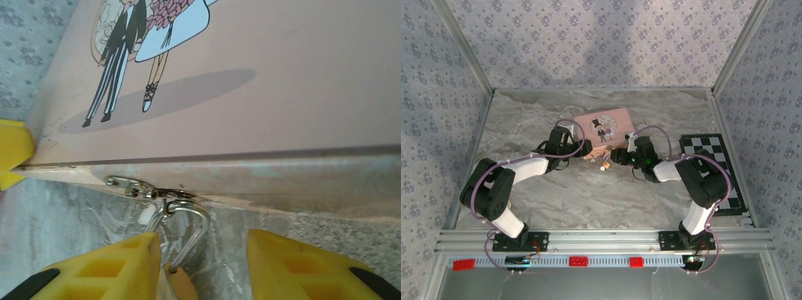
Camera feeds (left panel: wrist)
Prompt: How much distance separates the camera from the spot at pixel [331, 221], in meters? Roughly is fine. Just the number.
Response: 0.11

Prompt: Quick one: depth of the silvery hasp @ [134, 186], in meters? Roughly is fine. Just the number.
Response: 0.09

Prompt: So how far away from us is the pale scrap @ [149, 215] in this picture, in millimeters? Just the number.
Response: 181

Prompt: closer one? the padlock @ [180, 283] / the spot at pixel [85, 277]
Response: spot at pixel [85, 277]

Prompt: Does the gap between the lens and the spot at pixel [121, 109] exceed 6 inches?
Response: No.

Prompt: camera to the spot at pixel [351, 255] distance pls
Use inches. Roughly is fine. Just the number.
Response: 4

